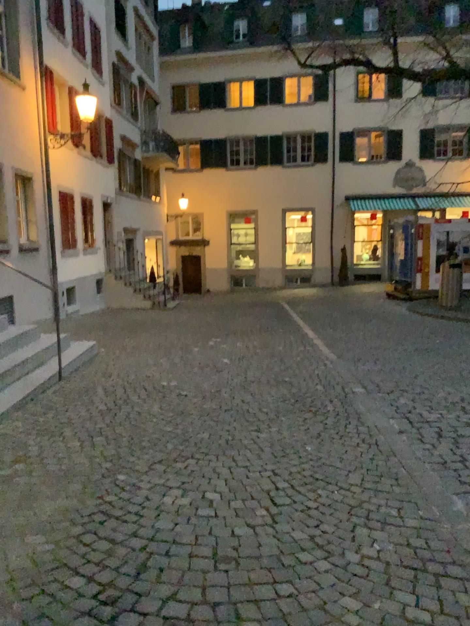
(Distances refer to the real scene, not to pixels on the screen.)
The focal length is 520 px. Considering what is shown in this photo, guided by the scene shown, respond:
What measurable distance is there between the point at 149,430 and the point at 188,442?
42 cm

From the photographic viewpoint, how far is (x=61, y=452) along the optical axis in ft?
12.1

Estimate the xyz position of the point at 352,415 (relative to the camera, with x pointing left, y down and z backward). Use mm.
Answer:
(-1072, 992, -4715)

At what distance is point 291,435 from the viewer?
4.22 meters

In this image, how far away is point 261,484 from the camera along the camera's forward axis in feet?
10.8

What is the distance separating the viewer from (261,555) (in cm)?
250

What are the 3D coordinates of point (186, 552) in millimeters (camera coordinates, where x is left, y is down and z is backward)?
(228, 1172, -2477)

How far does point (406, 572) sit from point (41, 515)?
6.14 ft

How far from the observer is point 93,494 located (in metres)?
3.06

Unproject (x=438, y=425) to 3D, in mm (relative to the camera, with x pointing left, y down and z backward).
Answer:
(-1732, 1013, -4422)

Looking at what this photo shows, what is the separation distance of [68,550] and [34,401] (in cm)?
263

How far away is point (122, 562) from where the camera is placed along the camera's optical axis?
2379mm

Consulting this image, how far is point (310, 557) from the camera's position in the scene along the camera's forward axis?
251 centimetres

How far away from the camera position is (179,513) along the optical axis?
2.86 m

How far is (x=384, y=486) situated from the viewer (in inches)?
131
